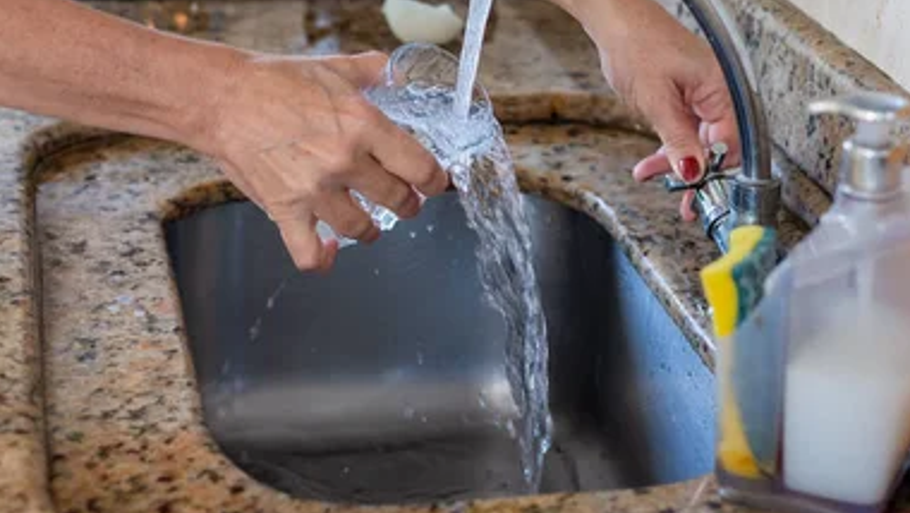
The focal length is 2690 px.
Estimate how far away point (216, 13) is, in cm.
203.3
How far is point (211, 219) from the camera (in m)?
1.720
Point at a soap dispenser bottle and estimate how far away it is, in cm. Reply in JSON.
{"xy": [870, 315], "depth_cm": 126.6}
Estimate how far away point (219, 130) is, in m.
1.428
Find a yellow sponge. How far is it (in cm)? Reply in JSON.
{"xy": [726, 317], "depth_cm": 129.1}
